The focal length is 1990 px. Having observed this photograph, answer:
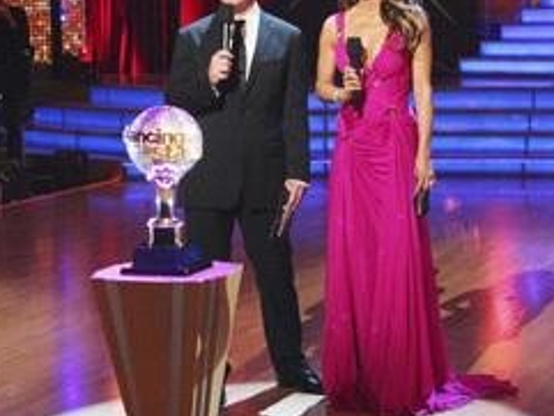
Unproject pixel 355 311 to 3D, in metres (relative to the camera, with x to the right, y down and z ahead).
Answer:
(0.23, 0.31, 6.00)

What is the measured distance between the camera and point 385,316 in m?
5.95

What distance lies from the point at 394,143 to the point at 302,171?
31 centimetres

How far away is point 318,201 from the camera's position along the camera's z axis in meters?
11.7

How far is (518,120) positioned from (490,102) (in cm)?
34

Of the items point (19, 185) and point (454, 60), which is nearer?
point (19, 185)

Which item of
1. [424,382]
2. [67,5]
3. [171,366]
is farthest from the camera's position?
[67,5]

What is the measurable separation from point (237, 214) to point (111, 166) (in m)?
7.29

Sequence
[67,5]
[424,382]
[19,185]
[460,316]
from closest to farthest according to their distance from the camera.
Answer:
[424,382]
[460,316]
[19,185]
[67,5]

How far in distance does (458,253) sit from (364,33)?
3614 mm

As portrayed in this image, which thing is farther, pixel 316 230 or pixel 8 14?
pixel 8 14

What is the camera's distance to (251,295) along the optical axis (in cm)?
836

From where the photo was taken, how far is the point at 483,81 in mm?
14912

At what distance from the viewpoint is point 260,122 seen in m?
5.93

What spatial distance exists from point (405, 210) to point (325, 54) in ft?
1.81

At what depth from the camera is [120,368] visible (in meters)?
4.40

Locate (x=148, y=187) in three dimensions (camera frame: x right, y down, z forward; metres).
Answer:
(-0.81, -0.13, 12.63)

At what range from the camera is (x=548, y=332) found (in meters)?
7.43

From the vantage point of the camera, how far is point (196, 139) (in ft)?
14.3

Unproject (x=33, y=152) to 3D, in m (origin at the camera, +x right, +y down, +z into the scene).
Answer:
(-1.76, -0.40, 14.47)

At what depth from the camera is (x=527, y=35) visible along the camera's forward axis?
1566 centimetres

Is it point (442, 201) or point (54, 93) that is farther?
point (54, 93)

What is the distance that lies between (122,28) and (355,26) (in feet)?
47.8
